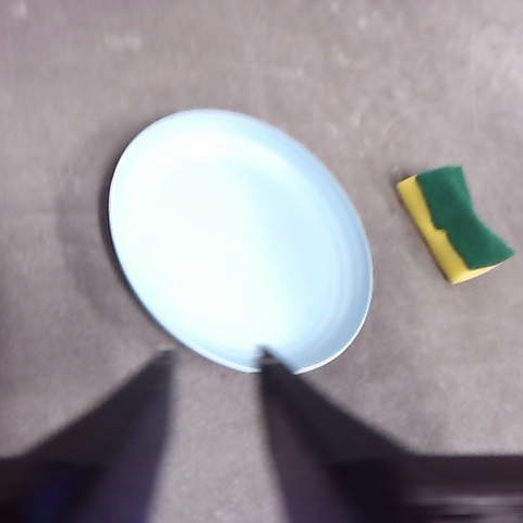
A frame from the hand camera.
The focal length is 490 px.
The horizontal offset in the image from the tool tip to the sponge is 21.2 cm right.
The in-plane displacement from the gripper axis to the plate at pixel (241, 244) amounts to 1.8 cm right and 4.2 cm down.
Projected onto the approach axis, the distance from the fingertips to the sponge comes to 28.5 cm.
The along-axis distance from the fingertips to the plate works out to 22.6 cm.
